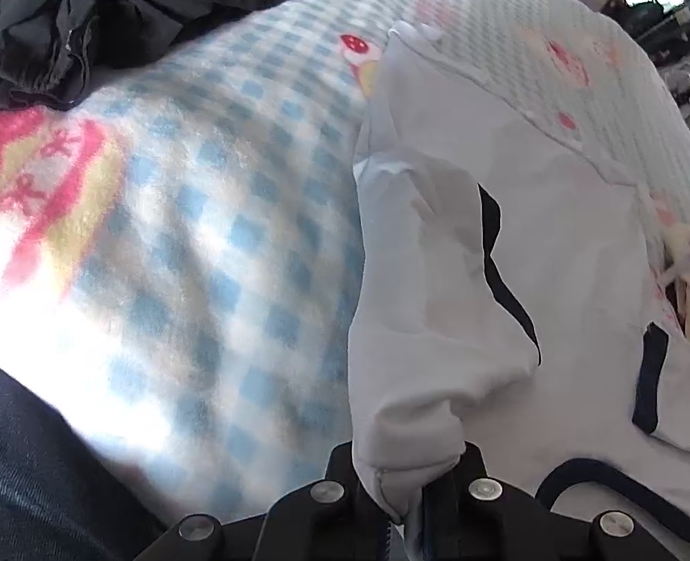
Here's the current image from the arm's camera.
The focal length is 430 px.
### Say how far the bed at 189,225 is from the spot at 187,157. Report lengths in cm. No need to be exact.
Approximately 4 cm.

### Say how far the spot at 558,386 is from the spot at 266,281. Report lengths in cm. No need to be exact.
Approximately 20 cm.

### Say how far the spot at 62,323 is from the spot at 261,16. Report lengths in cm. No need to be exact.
Approximately 32 cm.

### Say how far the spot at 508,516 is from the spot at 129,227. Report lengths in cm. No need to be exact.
Approximately 17 cm.

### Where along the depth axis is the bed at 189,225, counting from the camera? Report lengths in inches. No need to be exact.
Approximately 7 in.

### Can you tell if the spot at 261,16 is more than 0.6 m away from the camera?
No.

